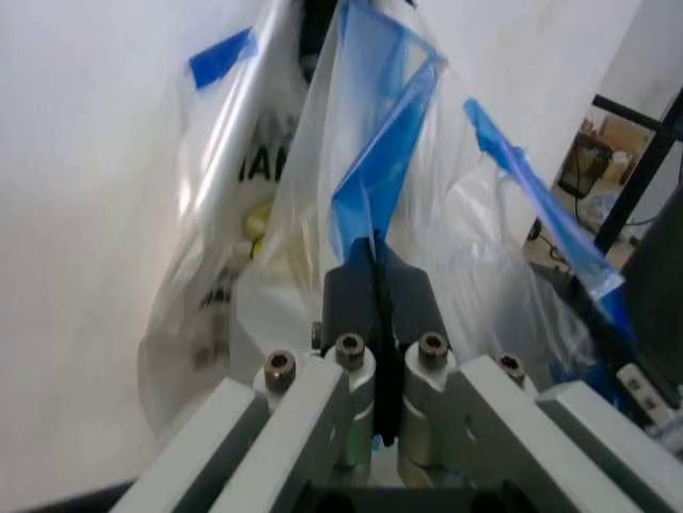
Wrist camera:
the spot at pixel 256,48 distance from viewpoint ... 26.2 cm
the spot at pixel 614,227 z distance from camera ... 120.3 cm
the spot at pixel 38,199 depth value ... 29.3 cm
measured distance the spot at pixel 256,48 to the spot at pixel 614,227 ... 138.7 cm
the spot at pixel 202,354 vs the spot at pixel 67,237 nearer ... the spot at pixel 67,237
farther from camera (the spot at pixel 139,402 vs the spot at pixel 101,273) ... the spot at pixel 139,402
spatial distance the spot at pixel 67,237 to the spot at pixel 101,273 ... 3.9 cm
